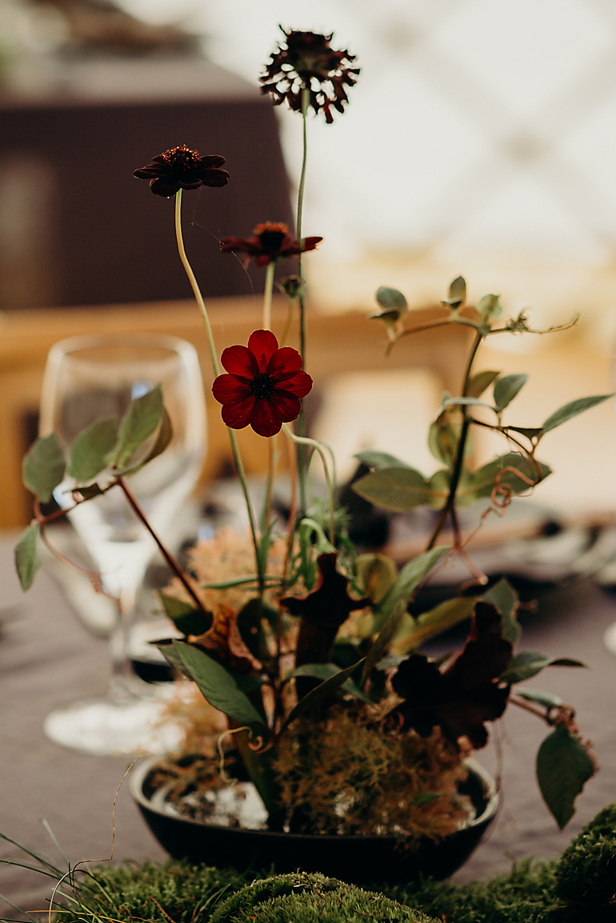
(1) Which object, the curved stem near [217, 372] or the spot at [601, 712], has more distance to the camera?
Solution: spot at [601, 712]
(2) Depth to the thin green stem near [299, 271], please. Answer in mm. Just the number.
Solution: 654
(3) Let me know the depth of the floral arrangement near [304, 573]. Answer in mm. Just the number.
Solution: 690
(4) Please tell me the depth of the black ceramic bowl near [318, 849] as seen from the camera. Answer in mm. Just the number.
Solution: 662
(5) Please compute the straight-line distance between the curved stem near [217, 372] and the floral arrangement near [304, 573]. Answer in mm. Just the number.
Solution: 115
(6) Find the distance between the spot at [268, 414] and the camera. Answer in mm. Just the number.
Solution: 606
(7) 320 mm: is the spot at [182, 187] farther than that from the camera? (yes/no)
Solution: yes
